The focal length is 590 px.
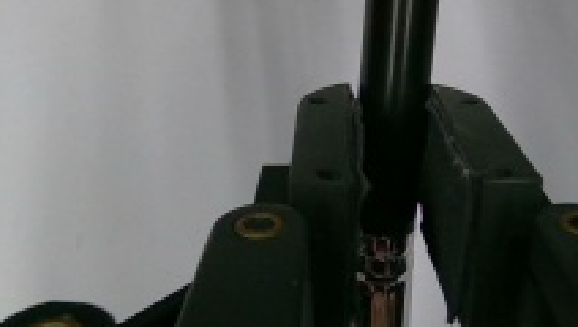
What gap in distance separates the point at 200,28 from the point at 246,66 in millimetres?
21

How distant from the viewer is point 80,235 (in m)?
0.184

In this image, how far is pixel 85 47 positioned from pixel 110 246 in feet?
0.219

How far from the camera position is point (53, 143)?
0.633 ft

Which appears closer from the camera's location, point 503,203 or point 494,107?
point 503,203

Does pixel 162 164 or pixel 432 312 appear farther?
pixel 162 164

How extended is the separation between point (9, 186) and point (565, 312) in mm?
174

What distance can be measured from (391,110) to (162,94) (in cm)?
11.6

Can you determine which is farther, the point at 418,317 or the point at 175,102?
the point at 175,102

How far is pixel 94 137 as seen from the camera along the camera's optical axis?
7.53 inches

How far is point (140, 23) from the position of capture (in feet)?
0.654

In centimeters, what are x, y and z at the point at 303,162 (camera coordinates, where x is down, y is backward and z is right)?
(0.0, -8.2, 0.2)

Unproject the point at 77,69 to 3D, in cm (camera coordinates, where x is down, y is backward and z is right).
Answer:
(-3.1, -19.8, -6.8)

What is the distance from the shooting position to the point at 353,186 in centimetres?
7.7

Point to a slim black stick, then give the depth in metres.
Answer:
(399, 14), 0.087 metres

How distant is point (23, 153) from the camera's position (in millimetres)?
194

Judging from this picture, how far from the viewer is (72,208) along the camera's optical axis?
7.35 inches

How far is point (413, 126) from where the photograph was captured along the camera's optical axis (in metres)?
0.092
